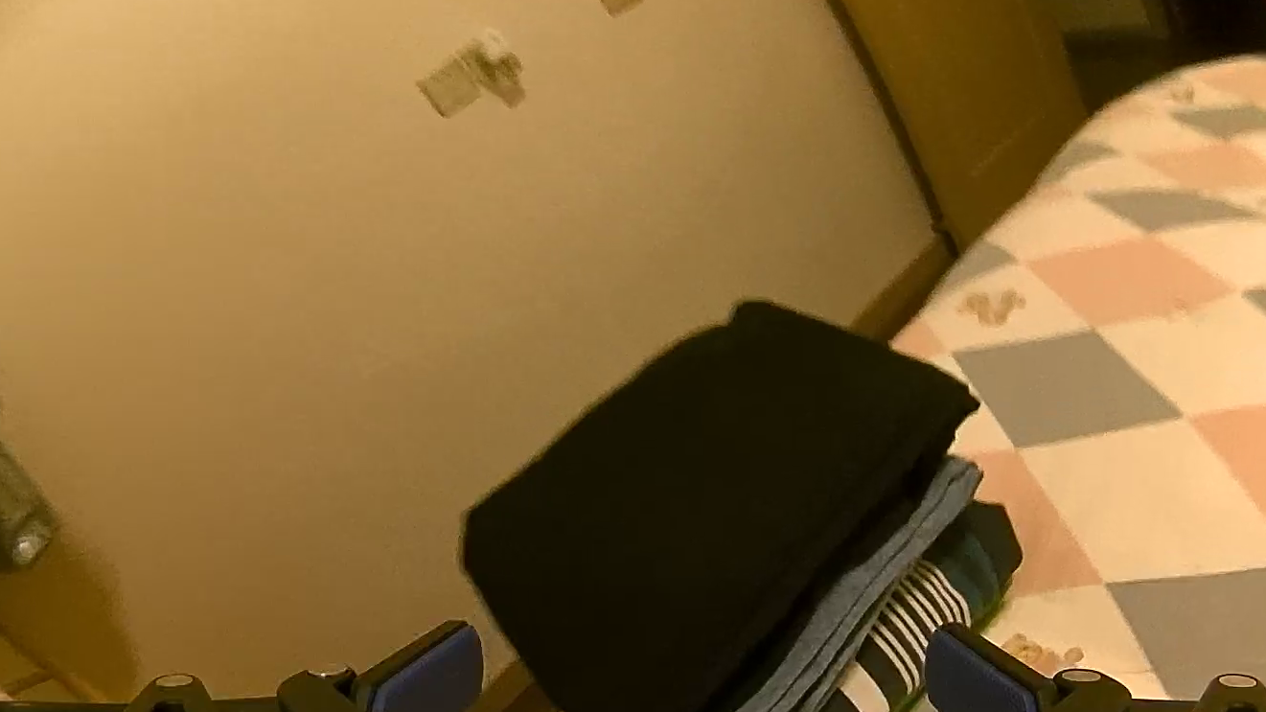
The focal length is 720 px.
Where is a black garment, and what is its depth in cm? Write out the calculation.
Pixel: (717, 491)
Edge pixels: (538, 682), (847, 333)
Size in pixels = sqrt((847 - 538)^2 + (682 - 333)^2) = 466 px
Actual size ≈ 27.9 cm
Depth = focal length * actual size / size in pixels = 720 * 27.9 / 466 = 43.1 cm
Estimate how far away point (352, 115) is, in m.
1.044
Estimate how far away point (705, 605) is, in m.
0.354
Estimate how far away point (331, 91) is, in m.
1.008
